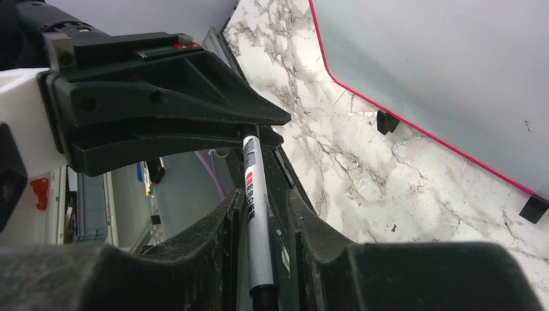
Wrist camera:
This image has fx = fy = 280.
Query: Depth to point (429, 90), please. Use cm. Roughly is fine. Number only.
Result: 25
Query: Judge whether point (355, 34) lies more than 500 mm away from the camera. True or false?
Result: False.
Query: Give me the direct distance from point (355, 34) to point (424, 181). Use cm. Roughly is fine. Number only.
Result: 18
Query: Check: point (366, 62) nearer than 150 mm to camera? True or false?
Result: False.
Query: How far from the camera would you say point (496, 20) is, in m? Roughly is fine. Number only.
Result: 0.17
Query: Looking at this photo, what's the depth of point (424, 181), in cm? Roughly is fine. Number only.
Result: 32
